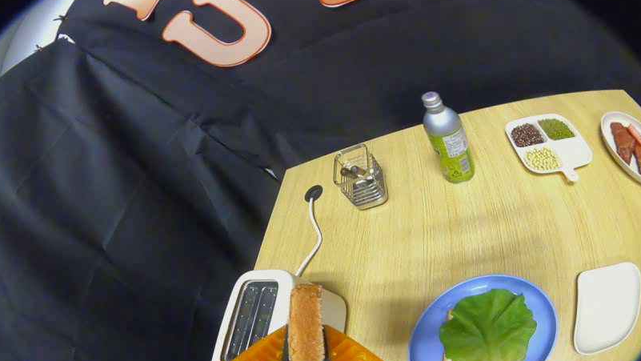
Pick the nearer of the spot at pixel [155, 189] and the spot at pixel [427, 281]. Reply in plain English. Looking at the spot at pixel [155, 189] and the spot at pixel [427, 281], what sits nearer the lens is the spot at pixel [427, 281].
Pick the nearer of the spot at pixel [330, 58] and the spot at pixel [279, 324]. Reply in plain English. Looking at the spot at pixel [330, 58] and the spot at pixel [279, 324], what sits nearer the lens is the spot at pixel [279, 324].
Pick the nearer of the spot at pixel [284, 333] and the spot at pixel [184, 293]. Reply in plain English. Looking at the spot at pixel [284, 333] and the spot at pixel [184, 293], what sits nearer the lens is the spot at pixel [284, 333].
